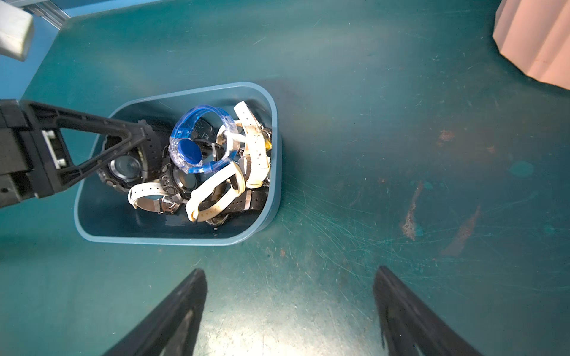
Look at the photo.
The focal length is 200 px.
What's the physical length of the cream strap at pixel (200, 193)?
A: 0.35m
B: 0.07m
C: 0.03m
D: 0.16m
B
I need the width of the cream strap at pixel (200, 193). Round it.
0.04m.
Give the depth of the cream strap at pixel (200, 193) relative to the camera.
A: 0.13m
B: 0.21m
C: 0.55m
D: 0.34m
B
